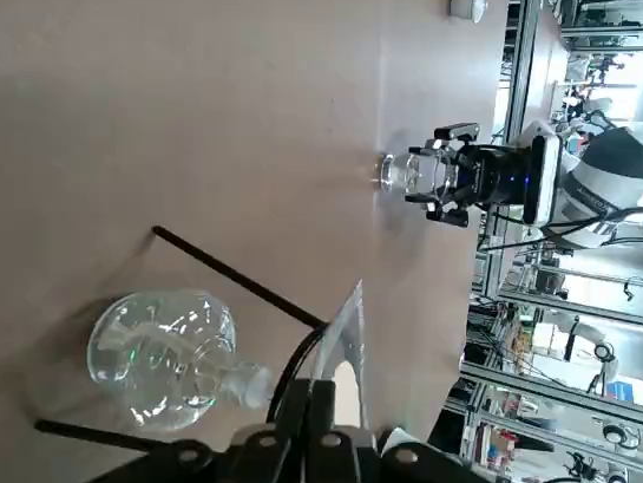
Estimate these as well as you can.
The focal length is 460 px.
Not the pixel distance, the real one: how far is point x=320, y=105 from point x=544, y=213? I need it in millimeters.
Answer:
349
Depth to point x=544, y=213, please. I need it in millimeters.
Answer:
590
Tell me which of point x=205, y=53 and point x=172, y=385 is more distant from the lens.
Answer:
point x=205, y=53
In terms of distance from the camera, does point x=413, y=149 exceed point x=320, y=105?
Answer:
Yes
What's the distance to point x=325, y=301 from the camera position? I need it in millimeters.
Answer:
494
